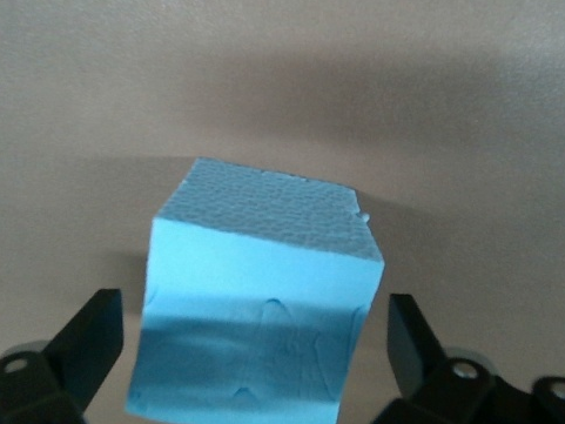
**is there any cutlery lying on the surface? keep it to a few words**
no, no cutlery there

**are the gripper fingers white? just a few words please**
no, they're black

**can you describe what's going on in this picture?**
a light blue block with a textured top sits on a plain greyish-beige surface. two black gripper fingers poke in from the lower left and lower right, on either side of it. soft shadows fall across the surface and the lower part of the block's front.

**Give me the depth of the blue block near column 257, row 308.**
About 5 inches.

